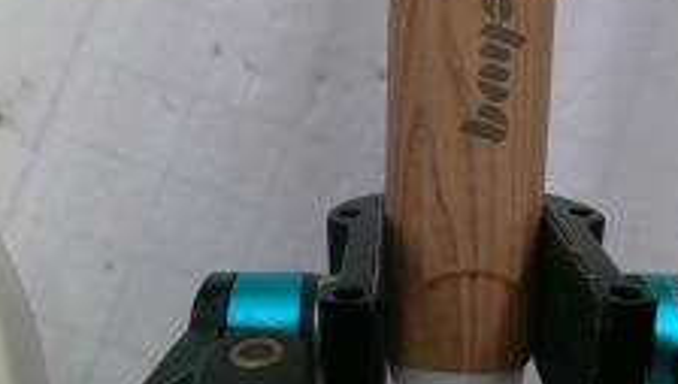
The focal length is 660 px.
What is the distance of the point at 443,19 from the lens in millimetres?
79

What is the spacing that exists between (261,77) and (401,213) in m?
0.084

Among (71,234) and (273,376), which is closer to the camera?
(273,376)

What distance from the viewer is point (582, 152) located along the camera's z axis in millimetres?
148

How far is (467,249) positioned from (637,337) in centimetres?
2.2

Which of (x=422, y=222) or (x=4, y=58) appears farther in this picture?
(x=4, y=58)

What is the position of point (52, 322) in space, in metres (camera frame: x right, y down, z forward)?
(-0.063, 0.029, 0.151)

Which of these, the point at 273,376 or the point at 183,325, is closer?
the point at 273,376

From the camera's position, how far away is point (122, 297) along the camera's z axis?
0.494 feet

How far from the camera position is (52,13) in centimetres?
16.2

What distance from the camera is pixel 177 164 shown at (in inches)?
6.08

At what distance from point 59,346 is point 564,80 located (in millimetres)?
130

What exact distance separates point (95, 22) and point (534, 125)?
119 millimetres

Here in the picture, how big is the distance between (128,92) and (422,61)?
0.097 meters

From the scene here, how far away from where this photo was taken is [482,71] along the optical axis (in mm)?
78

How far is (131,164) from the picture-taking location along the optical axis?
0.509 feet

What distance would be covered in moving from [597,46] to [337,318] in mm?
114

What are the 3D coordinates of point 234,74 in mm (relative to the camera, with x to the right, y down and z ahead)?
(-24, -27, 157)

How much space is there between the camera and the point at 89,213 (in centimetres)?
15.4

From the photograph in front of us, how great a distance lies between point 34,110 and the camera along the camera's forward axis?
15.9 cm

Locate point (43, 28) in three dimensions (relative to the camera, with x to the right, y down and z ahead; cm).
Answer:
(-6.9, -3.8, 16.2)
